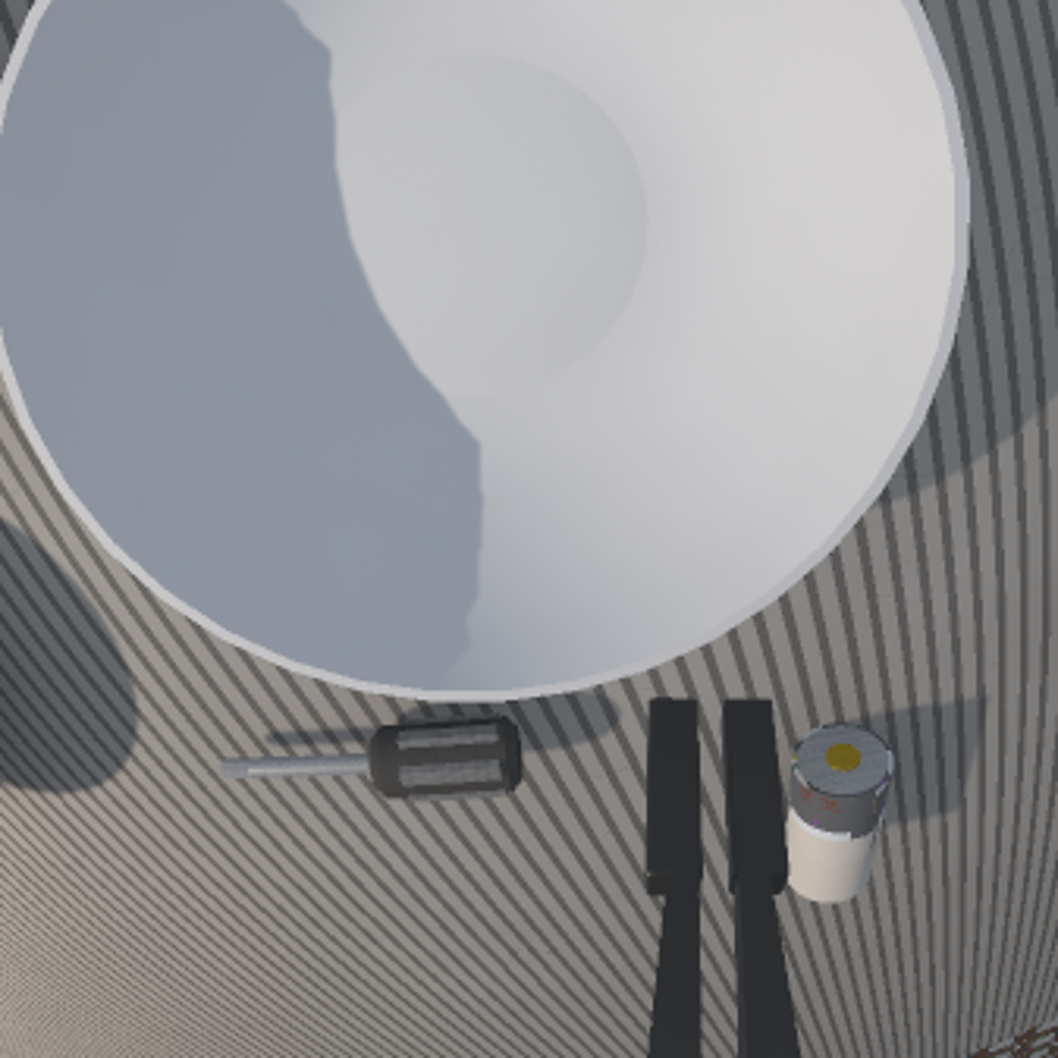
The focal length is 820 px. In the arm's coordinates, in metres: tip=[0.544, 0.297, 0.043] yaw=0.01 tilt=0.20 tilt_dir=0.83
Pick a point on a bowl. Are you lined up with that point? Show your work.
Bowl: pixel (472, 227)
Spot straight below the gripper: (664, 544)
Gap right in the image ≈ -0.039 m
Gap up in the image ≈ 0.067 m
Image right, in the arm's axes = (cos(yaw), sin(yaw)) = (cos(0.01), sin(0.01)) = (1.000, 0.010)
Image up, in the arm's axes = (-sin(yaw), cos(yaw)) = (-0.010, 1.000)
Move = gap right · image right + gap up · image up = -0.039 · (1.000, 0.010) + 0.067 · (-0.010, 1.000) = (-0.040, 0.067) m
Goal = tip + move = (0.544, 0.297) + (-0.040, 0.067) = (0.504, 0.364) m
Length of the move = √((-0.040)² + 0.067²) = 0.078 m
Lined up (within 0.02 m)? 0.078 ≥ 0.02, so no
